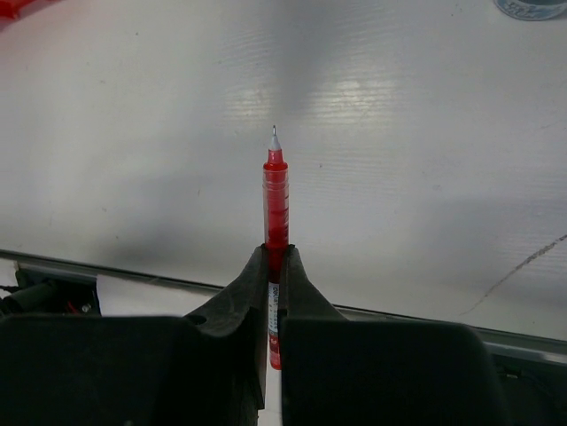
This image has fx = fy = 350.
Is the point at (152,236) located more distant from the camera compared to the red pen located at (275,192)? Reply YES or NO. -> YES
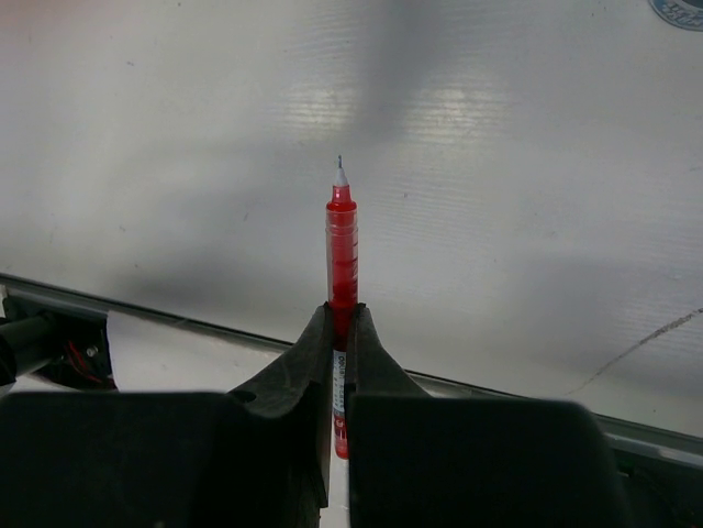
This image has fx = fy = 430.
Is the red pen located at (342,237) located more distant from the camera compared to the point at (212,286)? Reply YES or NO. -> NO
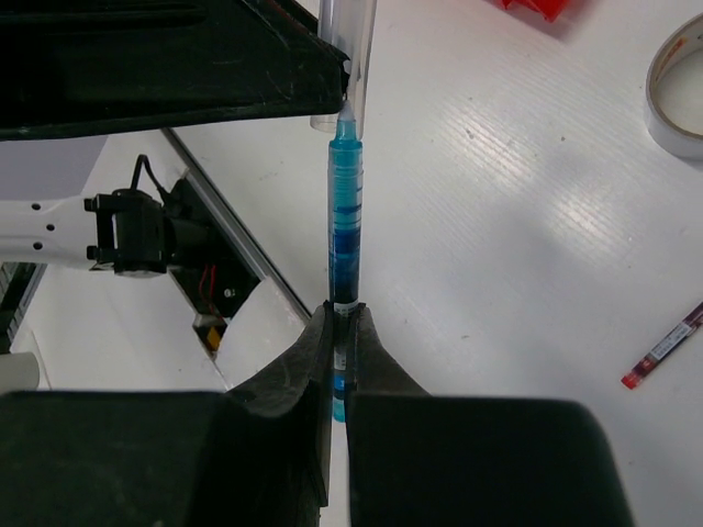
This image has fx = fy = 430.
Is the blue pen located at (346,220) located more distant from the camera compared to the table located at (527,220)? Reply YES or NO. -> NO
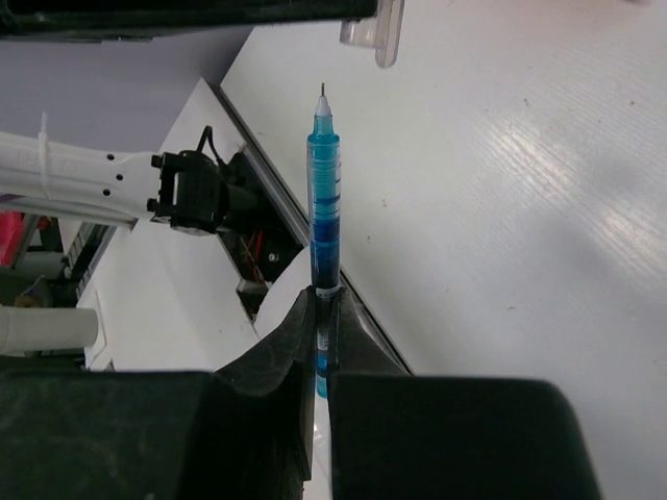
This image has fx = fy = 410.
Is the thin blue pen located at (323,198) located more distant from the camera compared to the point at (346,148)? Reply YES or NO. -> NO
